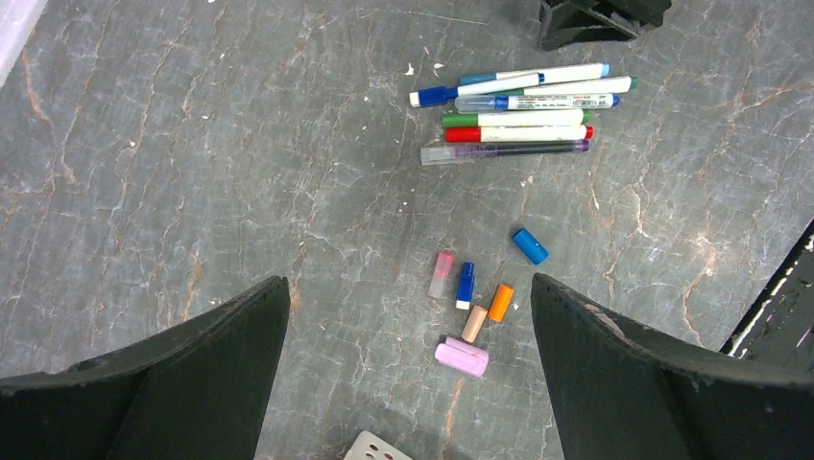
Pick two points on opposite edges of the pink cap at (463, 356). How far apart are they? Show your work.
Physical span ~ 4.3 cm
Endpoints: (438, 347), (486, 366)
Apparent span = sqrt((486 - 438)**2 + (366 - 347)**2) = 52 px
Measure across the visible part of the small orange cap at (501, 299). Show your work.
Physical span ~ 3.1 cm
Endpoints: (493, 319), (507, 285)
Apparent span = sqrt((507 - 493)**2 + (319 - 285)**2) = 37 px
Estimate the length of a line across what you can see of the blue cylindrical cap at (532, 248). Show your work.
Physical span ~ 3.2 cm
Endpoints: (516, 232), (543, 260)
Apparent span = sqrt((543 - 516)**2 + (260 - 232)**2) = 39 px
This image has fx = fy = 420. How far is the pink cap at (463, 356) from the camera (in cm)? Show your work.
Distance = focal length * physical span / apparent span = 420 * 4.3 / 52 = 34.7 cm
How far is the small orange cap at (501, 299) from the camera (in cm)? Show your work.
Distance = focal length * physical span / apparent span = 420 * 3.1 / 37 = 35.2 cm
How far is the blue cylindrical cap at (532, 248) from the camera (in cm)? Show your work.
Distance = focal length * physical span / apparent span = 420 * 3.2 / 39 = 34.5 cm
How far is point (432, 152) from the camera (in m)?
0.36
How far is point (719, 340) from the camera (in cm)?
34.2
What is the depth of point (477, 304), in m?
0.36
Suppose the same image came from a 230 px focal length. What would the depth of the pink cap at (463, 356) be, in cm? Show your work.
Distance = focal length * physical span / apparent span = 230 * 4.3 / 52 = 19.0 cm
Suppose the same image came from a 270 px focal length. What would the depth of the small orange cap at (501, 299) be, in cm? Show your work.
Distance = focal length * physical span / apparent span = 270 * 3.1 / 37 = 22.6 cm
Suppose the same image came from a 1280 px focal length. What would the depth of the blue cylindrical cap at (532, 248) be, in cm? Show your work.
Distance = focal length * physical span / apparent span = 1280 * 3.2 / 39 = 105.0 cm
